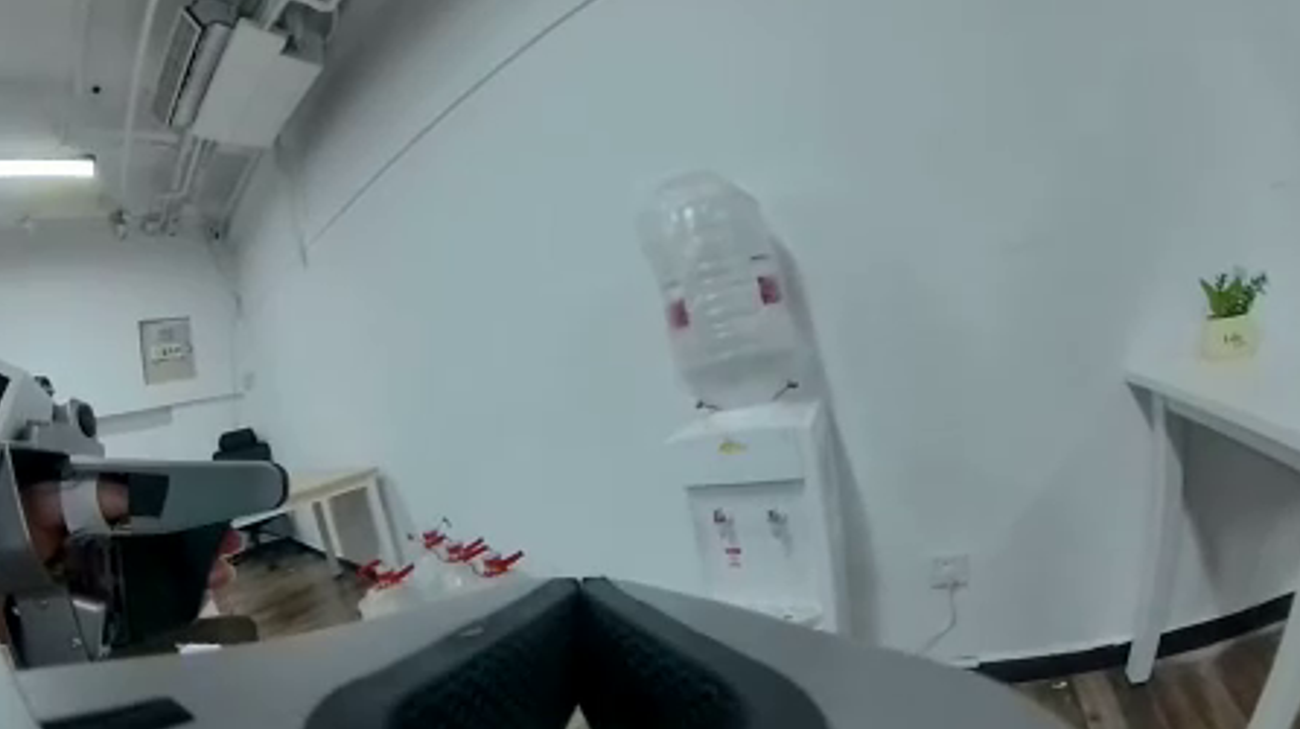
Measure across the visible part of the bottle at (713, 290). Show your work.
Actual size ≈ 24.7 cm
Opposite edges: (665, 304), (781, 273)
Apparent size = sqrt((781 - 665)^2 + (304 - 273)^2) = 120 px
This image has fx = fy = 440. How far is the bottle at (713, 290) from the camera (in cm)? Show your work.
Depth = focal length * actual size / apparent size = 440 * 24.7 / 120 = 90.6 cm
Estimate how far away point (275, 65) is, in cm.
174.7
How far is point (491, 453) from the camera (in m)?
1.644
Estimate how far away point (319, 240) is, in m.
2.357
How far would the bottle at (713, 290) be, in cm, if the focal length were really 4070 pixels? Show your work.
Depth = focal length * actual size / apparent size = 4070 * 24.7 / 120 = 837.7 cm
